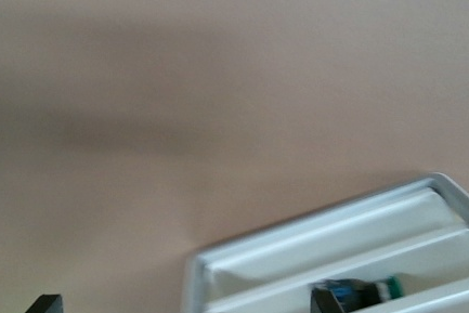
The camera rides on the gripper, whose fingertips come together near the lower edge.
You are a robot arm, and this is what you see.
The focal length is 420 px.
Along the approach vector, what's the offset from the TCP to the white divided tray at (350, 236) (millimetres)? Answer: Something like 262 millimetres.
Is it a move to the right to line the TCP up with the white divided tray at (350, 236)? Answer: Yes
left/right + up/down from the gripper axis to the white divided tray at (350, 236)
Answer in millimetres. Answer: Go 148 millimetres to the right and 57 millimetres down.
